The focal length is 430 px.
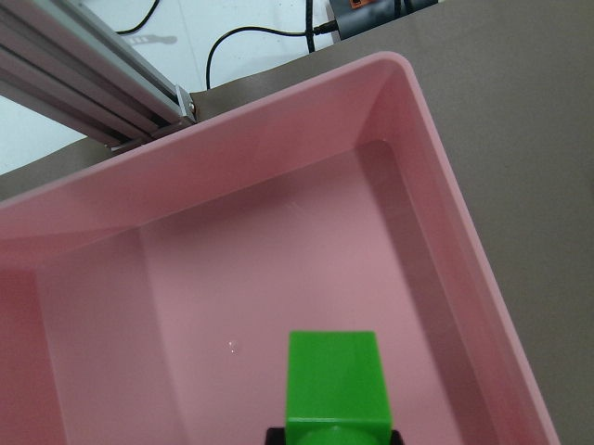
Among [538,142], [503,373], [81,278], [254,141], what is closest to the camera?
[503,373]

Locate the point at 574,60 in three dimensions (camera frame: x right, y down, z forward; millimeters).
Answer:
(188, -109, 291)

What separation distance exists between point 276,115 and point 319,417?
0.163 meters

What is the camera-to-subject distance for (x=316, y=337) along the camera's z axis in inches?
5.93

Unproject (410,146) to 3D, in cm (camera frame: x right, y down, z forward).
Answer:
(6.7, -4.4, 25.6)

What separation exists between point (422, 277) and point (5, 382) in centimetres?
29.8

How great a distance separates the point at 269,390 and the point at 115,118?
0.214 metres

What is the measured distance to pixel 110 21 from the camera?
0.506m

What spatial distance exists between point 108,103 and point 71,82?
0.102 ft

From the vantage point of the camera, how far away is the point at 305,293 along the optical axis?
11.99 inches

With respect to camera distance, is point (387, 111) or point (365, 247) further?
point (365, 247)

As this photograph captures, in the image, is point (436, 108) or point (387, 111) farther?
point (436, 108)

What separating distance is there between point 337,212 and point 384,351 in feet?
0.331

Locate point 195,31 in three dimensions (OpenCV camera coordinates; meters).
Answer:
(-0.115, -0.213, 0.480)

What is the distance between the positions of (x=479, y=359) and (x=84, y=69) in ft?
0.930

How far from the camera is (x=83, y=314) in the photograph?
1.108 feet

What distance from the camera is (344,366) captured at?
138 mm

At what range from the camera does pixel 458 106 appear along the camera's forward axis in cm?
30.2

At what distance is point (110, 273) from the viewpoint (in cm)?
33.8

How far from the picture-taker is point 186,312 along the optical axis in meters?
0.320

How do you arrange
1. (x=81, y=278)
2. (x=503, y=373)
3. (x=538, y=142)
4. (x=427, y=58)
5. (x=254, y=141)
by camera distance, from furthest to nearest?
(x=81, y=278), (x=427, y=58), (x=538, y=142), (x=254, y=141), (x=503, y=373)

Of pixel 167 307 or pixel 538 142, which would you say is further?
pixel 167 307

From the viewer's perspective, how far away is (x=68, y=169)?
361 mm
